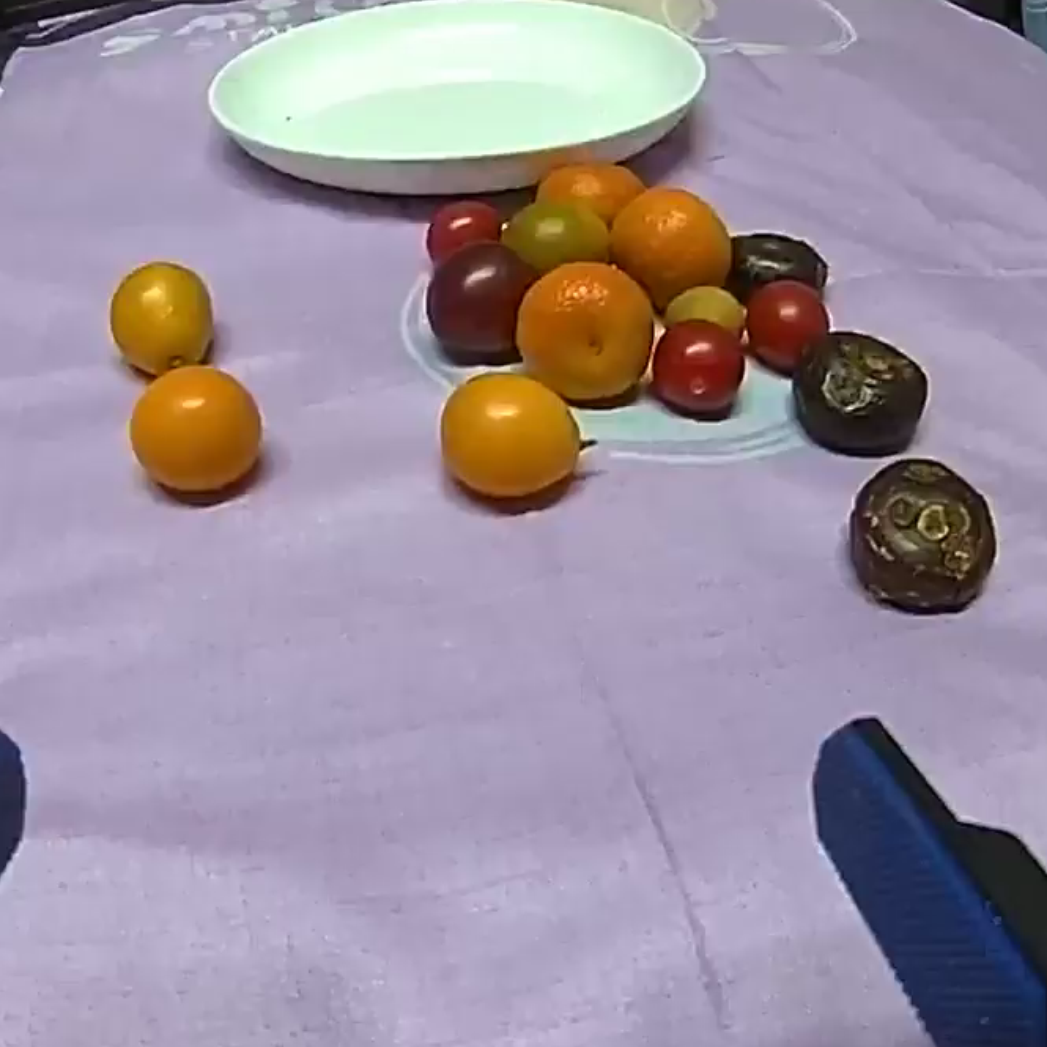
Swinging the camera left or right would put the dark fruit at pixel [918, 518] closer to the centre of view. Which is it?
Right.
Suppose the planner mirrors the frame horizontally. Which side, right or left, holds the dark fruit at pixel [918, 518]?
Left.
